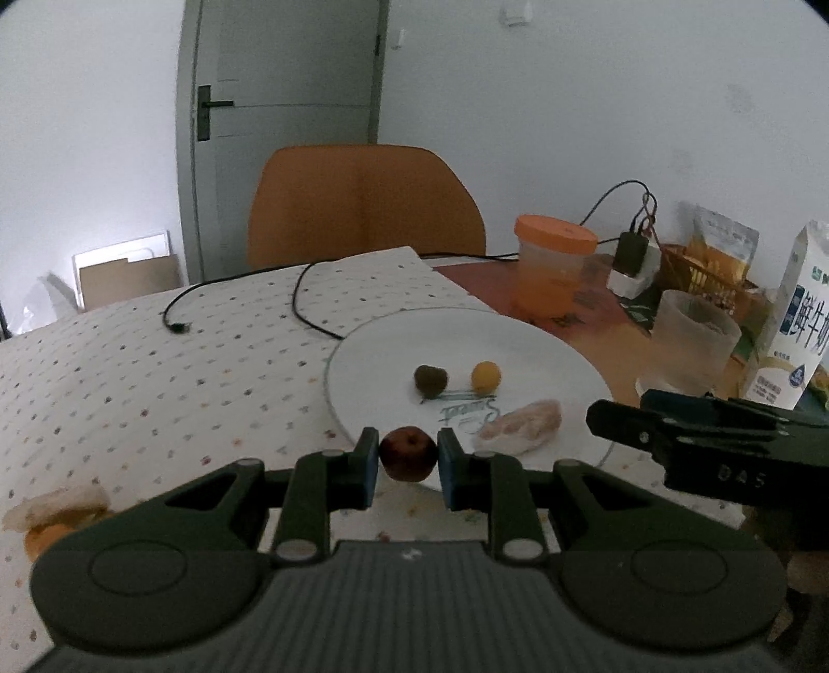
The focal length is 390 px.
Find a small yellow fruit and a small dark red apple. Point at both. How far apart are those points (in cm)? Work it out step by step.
Small yellow fruit: at (486, 377), depth ≈ 29.1 cm
Small dark red apple: at (408, 458), depth ≈ 13.6 cm
Offset in the image plane ≈ 6.1 cm
Depth offset = 29.1 - 13.6 = 15.5 cm
Distance = √(offset in the image plane² + depth offset²) = √(6.1² + 15.5²) = 16.7 cm
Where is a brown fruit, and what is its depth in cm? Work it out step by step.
Pixel: (430, 379)
Edges: (414, 382), (448, 382)
Size in the image = 448 - 414 = 34 px
Actual size ≈ 2.5 cm
Depth = focal length · actual size / size in the image = 390 · 2.5 / 34 = 28.7 cm
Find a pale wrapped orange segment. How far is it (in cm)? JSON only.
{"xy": [521, 421], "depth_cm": 24.4}
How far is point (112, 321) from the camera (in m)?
0.34
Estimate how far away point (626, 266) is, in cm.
53.2
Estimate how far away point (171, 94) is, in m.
1.03
